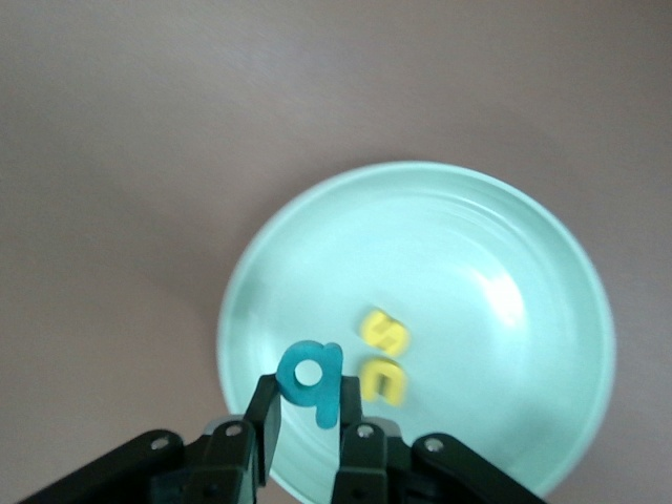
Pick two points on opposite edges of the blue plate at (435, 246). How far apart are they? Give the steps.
Actual size ≈ 20.7 cm
Opposite edges: (241, 260), (613, 361)
Size in the image = √((613 − 241)² + (361 − 260)²) = 385 px
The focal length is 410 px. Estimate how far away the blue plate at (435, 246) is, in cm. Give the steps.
Depth = focal length × actual size ÷ size in the image = 410 × 20.7 ÷ 385 = 22.0 cm
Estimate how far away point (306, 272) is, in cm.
22.5
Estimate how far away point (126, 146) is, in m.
0.231
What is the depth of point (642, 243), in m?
0.218
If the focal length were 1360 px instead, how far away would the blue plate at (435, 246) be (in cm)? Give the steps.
Depth = focal length × actual size ÷ size in the image = 1360 × 20.7 ÷ 385 = 73.1 cm
